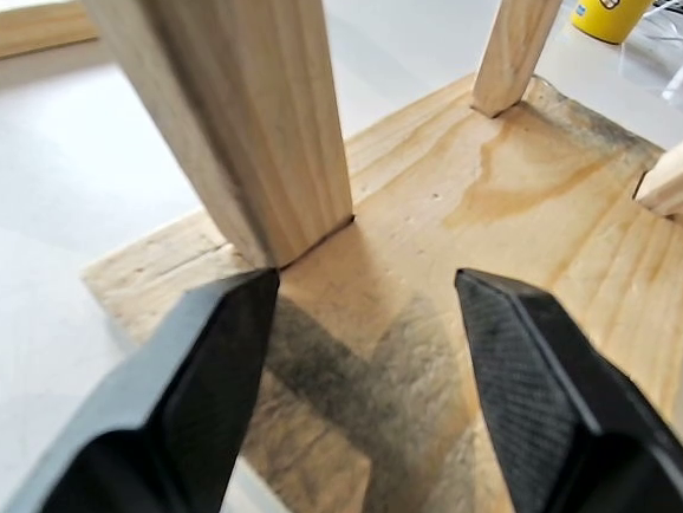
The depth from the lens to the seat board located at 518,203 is 6 in.
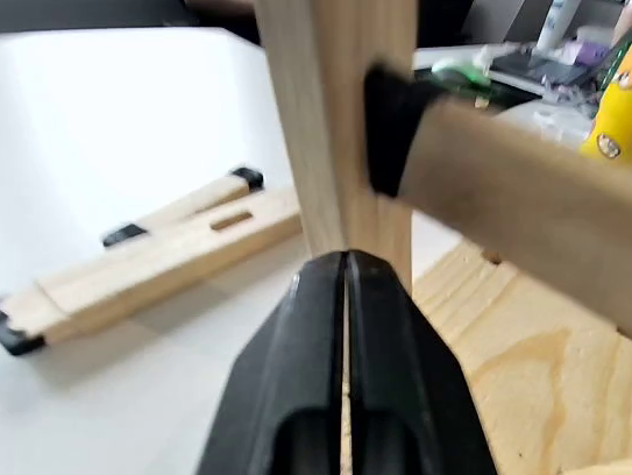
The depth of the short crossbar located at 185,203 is 10 in.
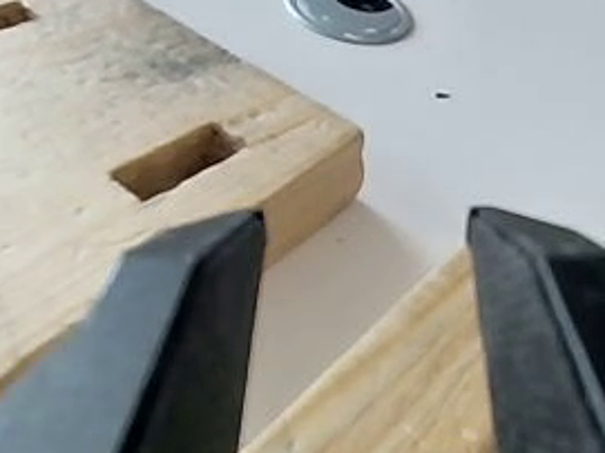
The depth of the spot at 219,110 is 8 in.
